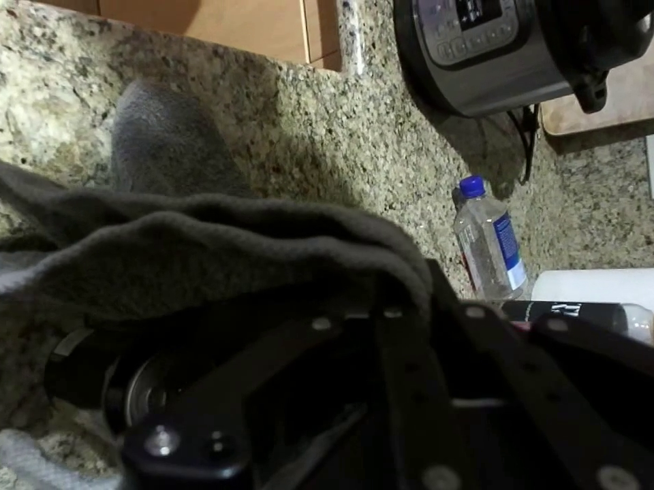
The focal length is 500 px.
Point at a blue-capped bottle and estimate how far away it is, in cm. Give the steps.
Pixel: (482, 222)
Edge pixels: (468, 177), (504, 299)
Size in the image = √((504 - 468)² + (299 - 177)²) = 127 px
True size ≈ 17.8 cm
Distance = focal length · true size / size in the image = 500 · 17.8 / 127 = 70.1 cm
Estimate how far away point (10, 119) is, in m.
0.325
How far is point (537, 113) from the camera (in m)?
0.896
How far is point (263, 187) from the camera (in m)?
0.469
